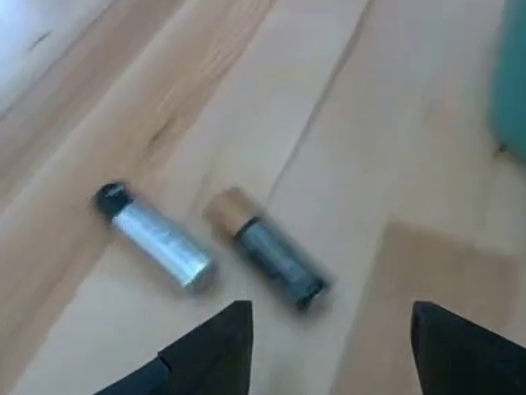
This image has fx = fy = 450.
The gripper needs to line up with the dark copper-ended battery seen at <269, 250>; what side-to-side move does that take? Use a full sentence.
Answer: The side offset from the fingertips to the dark copper-ended battery seen at <269, 250> works out to 2cm left.
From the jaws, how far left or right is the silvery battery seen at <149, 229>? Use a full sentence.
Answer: Laterally, the silvery battery seen at <149, 229> lies away from the gripper tips by 6cm left.
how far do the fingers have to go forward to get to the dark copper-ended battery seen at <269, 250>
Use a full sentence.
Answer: Looking down the gripper's axis, the fingertips are behind the dark copper-ended battery seen at <269, 250> by 4cm.
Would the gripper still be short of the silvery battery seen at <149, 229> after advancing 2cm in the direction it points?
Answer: Yes
